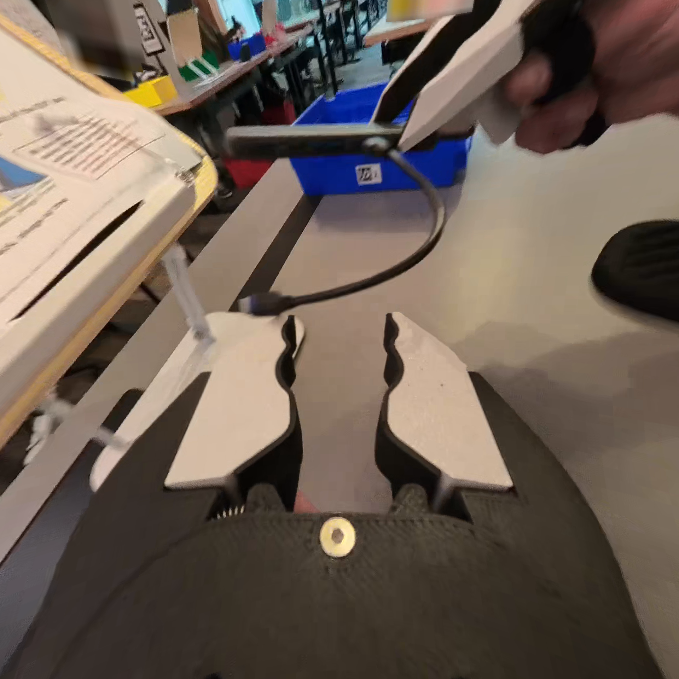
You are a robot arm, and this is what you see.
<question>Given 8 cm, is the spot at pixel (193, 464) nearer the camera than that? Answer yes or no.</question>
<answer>yes</answer>
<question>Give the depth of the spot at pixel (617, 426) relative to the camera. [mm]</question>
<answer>208 mm</answer>
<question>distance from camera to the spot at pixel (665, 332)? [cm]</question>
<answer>24.1 cm</answer>
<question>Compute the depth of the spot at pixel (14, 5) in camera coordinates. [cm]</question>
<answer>95.1 cm</answer>
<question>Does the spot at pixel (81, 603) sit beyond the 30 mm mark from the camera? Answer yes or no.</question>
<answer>yes</answer>
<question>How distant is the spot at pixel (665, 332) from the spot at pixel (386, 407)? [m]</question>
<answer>0.310 m</answer>
